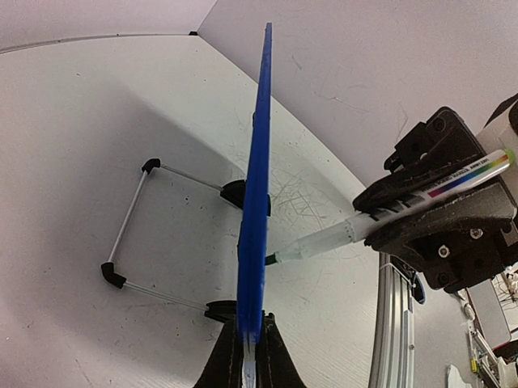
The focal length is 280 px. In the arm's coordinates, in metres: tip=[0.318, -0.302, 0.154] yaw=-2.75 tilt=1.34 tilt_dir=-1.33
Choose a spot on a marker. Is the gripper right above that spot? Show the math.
Marker: at (351, 230)
Spot straight below the gripper: (147, 371)
Gap right in the image ≈ 0.015 m
Gap up in the image ≈ 0.025 m
Image right, in the arm's axes = (cos(yaw), sin(yaw)) = (cos(-2.75), sin(-2.75)) = (-0.924, -0.382)
Image up, in the arm's axes = (-sin(yaw), cos(yaw)) = (0.382, -0.924)
Move = gap right × image right + gap up × image up = 0.015 × (-0.924, -0.382) + 0.025 × (0.382, -0.924) = (-0.004, -0.029) m
New position = tip + move = (0.318, -0.302) + (-0.004, -0.029) = (0.314, -0.331) m
Length of the move = √((-0.004)² + (-0.029)²) = 0.029 m
Lined up (within 0.02 m)? 0.029 ≥ 0.02, so no
